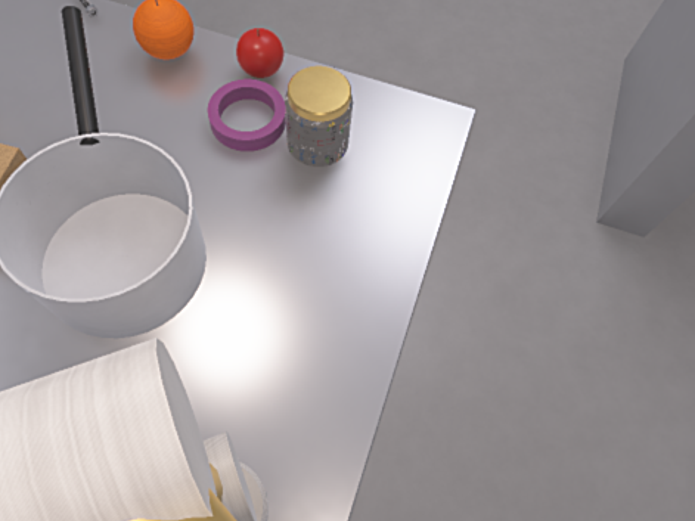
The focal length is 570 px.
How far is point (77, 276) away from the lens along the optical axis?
66.6 cm

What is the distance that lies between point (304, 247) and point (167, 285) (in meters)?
0.184

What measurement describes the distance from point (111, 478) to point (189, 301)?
1.638 feet

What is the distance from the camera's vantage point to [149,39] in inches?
30.53

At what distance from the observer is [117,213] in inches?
27.88

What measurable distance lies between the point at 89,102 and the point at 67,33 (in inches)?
3.64

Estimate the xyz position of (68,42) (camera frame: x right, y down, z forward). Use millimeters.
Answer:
(-317, -248, 654)

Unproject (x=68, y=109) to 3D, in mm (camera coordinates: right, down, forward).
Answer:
(-379, -204, 779)

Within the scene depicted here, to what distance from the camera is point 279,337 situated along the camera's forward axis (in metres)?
0.655

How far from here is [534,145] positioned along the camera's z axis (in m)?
2.010

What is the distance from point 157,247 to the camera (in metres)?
0.691

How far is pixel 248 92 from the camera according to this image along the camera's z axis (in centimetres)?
79.6

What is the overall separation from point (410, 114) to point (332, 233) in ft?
0.735

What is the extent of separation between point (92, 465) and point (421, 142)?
682 mm

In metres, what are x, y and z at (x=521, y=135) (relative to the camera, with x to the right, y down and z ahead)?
(0.607, -0.436, 2.027)

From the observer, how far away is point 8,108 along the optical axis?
77.3 centimetres

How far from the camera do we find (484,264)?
5.859 ft
